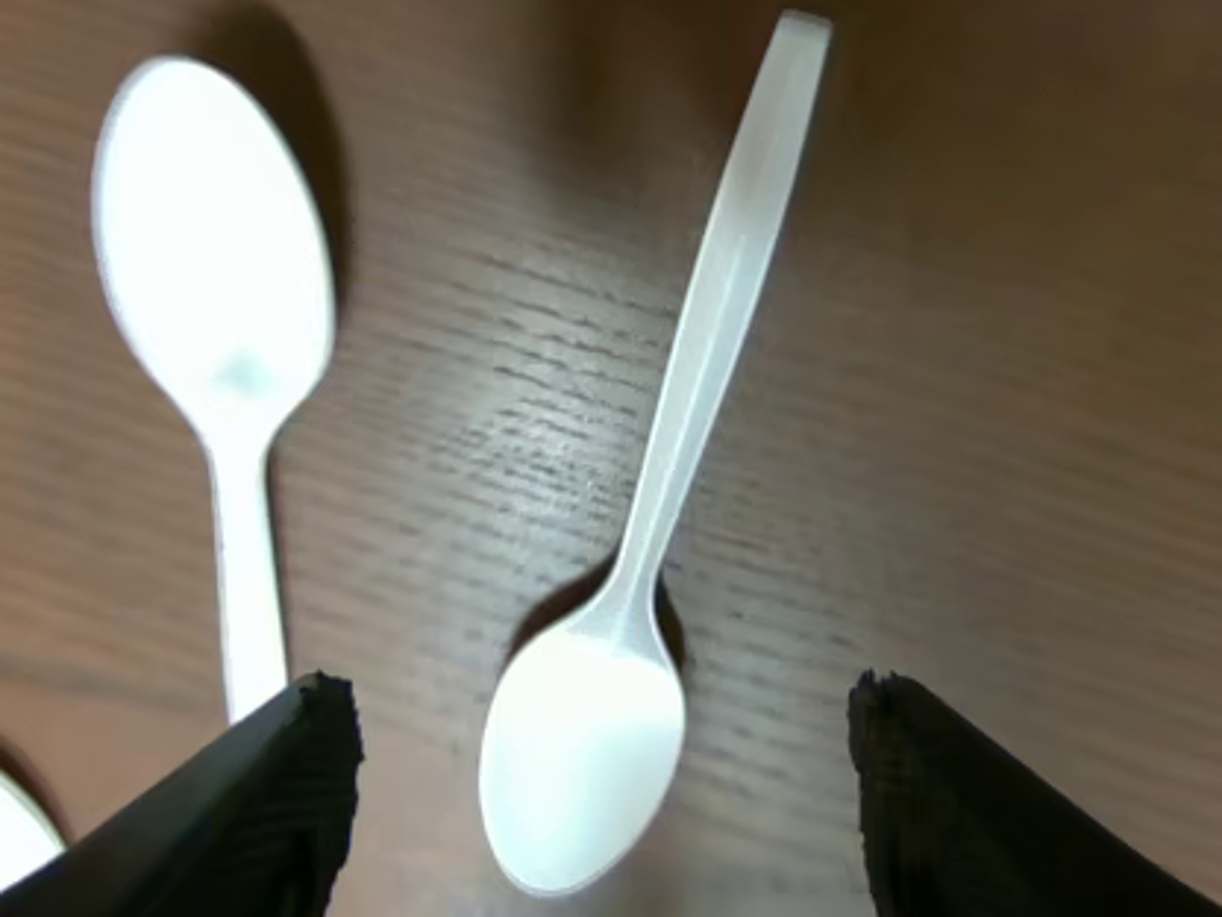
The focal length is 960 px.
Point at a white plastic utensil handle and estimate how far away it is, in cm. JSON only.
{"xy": [768, 151], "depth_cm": 14.8}
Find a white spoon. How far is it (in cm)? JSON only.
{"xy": [583, 730], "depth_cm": 19.2}
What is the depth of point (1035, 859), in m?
0.059
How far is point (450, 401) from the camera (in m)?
0.169
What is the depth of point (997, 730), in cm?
18.5
